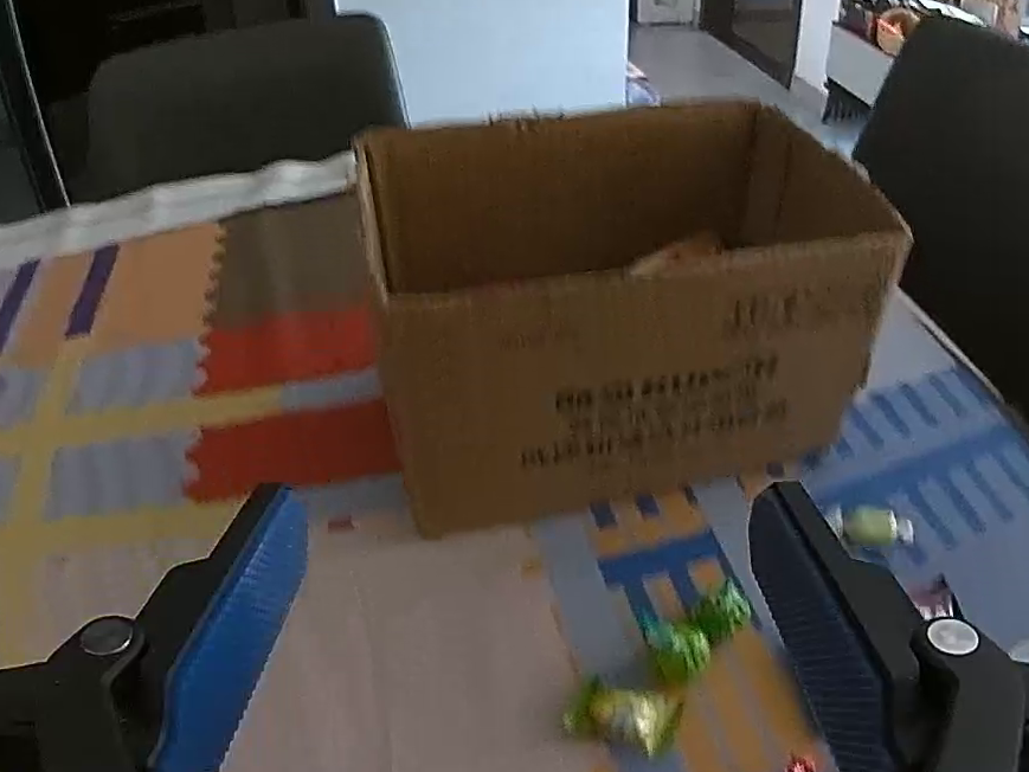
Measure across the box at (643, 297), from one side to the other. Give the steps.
Physical span: about 20.1 cm
Edges: (619, 110), (668, 487)
Span in the image = sqrt((668 - 619)^2 + (487 - 110)^2) = 380 px
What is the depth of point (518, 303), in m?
0.26
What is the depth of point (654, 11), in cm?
351.1
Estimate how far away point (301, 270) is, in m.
0.54
